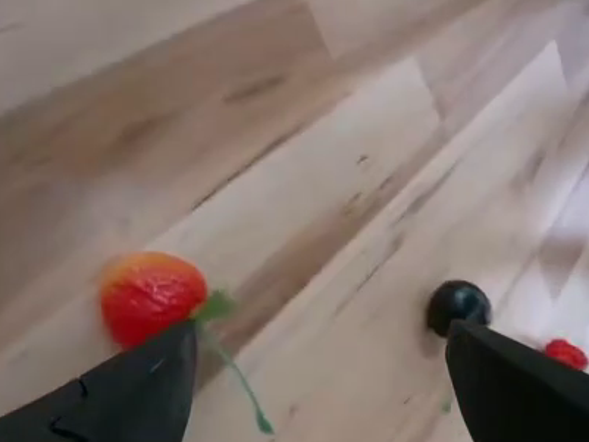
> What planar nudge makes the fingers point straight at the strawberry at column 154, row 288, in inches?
Left by 1.7 inches / up by 0.4 inches
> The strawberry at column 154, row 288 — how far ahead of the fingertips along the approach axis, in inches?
Around 0.4 inches
